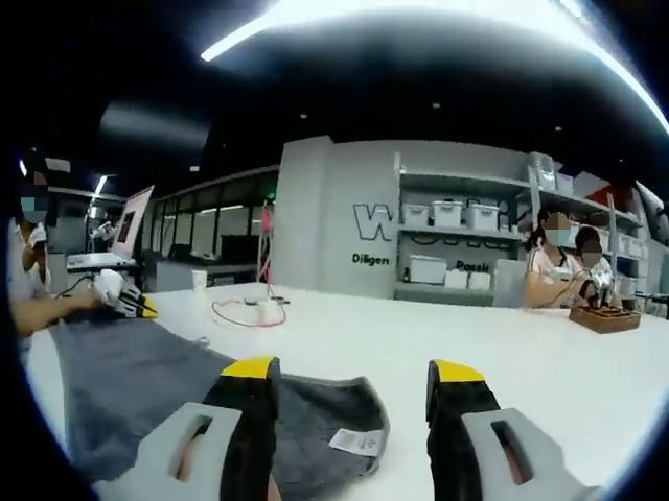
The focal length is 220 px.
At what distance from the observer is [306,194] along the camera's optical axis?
9.061 ft

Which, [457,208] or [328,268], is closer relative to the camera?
[457,208]

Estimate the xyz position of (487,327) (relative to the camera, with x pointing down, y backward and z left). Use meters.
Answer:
(0.205, -0.559, -0.431)

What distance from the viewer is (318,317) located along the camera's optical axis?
633 mm

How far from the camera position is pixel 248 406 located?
61 millimetres

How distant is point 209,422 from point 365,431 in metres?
0.19

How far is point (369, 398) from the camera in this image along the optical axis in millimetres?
204

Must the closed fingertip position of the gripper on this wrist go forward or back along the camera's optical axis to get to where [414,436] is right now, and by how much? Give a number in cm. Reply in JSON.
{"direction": "forward", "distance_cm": 4.0}

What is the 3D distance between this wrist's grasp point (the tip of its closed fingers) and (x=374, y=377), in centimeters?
22.0

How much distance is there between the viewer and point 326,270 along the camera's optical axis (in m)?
2.85

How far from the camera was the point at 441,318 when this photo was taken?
681mm

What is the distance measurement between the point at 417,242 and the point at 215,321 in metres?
2.40

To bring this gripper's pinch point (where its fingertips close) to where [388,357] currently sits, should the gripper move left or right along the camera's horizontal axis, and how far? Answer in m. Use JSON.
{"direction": "right", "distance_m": 0.066}

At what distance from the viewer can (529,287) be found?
81.8 cm

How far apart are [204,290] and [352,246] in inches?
83.41

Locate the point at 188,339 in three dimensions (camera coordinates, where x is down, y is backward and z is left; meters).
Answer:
(0.154, -0.328, 0.308)

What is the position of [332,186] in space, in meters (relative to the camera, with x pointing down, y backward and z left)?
(-0.991, -2.835, 0.189)

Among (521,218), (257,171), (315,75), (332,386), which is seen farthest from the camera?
(257,171)

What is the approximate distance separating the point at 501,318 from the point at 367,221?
220.9 cm

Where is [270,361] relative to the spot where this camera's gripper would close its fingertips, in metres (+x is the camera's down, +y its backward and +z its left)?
(-0.006, 0.032, 0.049)

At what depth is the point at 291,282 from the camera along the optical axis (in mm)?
2792

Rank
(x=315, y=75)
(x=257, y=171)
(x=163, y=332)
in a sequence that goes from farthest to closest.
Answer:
(x=257, y=171), (x=315, y=75), (x=163, y=332)

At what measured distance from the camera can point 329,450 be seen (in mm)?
146

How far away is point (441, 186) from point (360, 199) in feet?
3.41

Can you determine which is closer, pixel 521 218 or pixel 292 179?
pixel 521 218

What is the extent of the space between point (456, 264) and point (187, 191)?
6.02m

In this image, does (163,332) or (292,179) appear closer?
(163,332)
